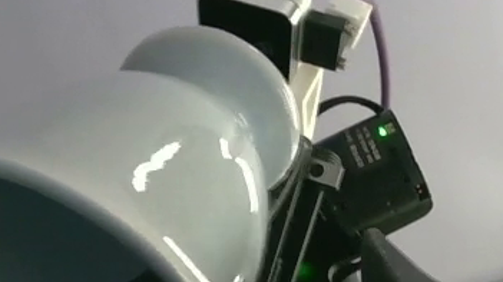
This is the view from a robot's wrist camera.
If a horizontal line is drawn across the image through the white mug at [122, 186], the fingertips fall below it.
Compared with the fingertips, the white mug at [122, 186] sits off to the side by 2.7 centimeters left.
